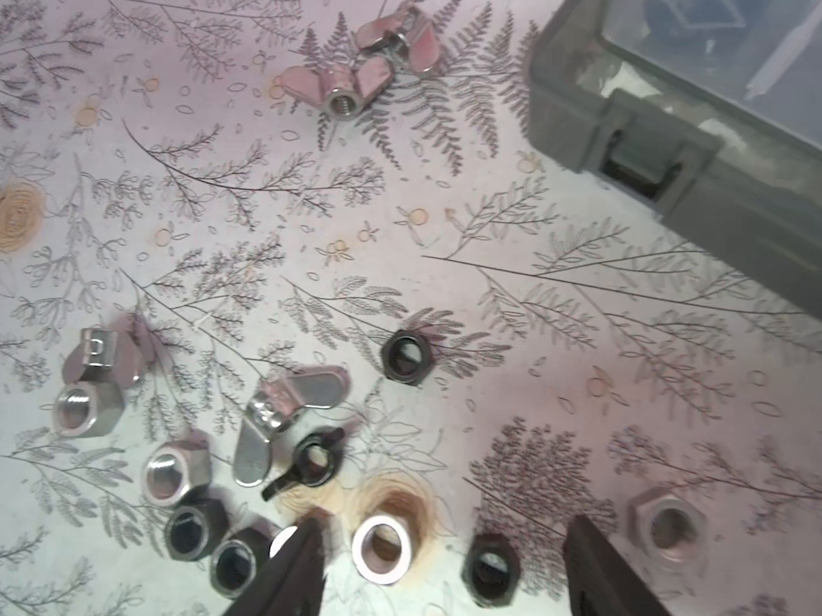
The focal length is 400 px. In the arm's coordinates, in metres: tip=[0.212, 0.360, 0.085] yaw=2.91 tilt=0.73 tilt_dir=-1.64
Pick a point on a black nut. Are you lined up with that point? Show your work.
Black nut: pixel (489, 573)
Where the gripper would land if it went straight down: (466, 491)
Offset right in the picture ≈ 0.009 m
Offset up in the picture ≈ -0.027 m
Picture right, in the arm's axes = (cos(yaw), sin(yaw)) = (cos(2.91), sin(2.91)) = (-0.973, 0.230)
Picture up, in the arm's axes = (-sin(yaw), cos(yaw)) = (-0.230, -0.973)
Move = offset right × picture right + offset up × picture up = 0.009 × (-0.973, 0.230) + (-0.027) × (-0.230, -0.973) = (-0.003, 0.028) m
New position = tip + move = (0.212, 0.360) + (-0.003, 0.028) = (0.209, 0.388) m
Distance to move = √((-0.003)² + 0.028²) = 0.028 m
Lined up (within 0.02 m)? 0.028 ≥ 0.02, so no
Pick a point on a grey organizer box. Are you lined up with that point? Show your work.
Grey organizer box: pixel (799, 107)
Where the gripper would land if it went straight down: (466, 491)
Offset right in the picture ≈ 0.138 m
Offset up in the picture ≈ 0.139 m
Picture right, in the arm's axes = (cos(yaw), sin(yaw)) = (cos(2.91), sin(2.91)) = (-0.973, 0.230)
Picture up, in the arm's axes = (-sin(yaw), cos(yaw)) = (-0.230, -0.973)
Move = offset right × picture right + offset up × picture up = 0.138 × (-0.973, 0.230) + 0.139 × (-0.230, -0.973) = (-0.166, -0.104) m
New position = tip + move = (0.212, 0.360) + (-0.166, -0.104) = (0.046, 0.256) m
Distance to move = √((-0.166)² + (-0.104)²) = 0.196 m
Lined up (within 0.02 m)? 0.196 ≥ 0.02, so no
